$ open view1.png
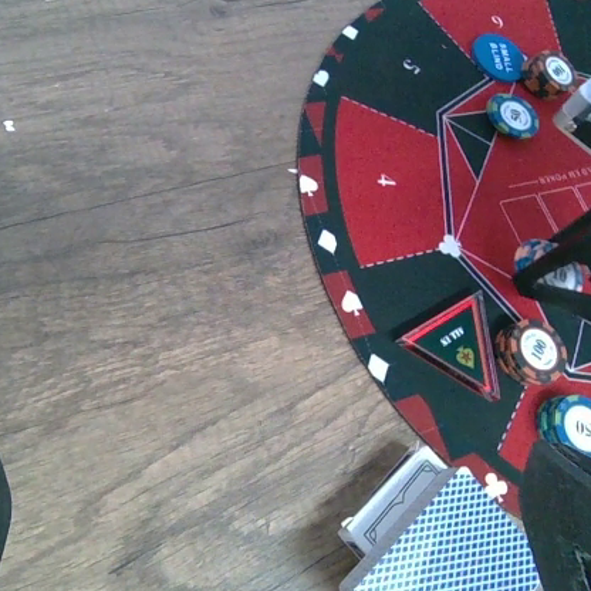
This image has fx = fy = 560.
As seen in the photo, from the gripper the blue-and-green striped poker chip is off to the right.
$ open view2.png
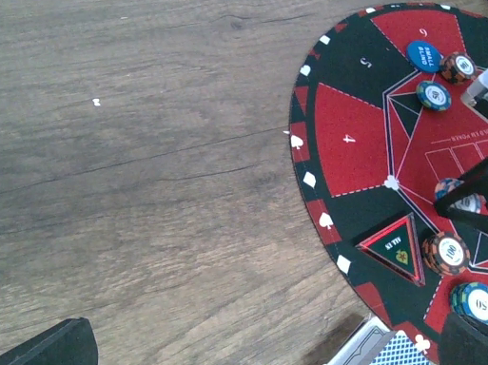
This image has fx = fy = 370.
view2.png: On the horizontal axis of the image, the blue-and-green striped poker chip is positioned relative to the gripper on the right.
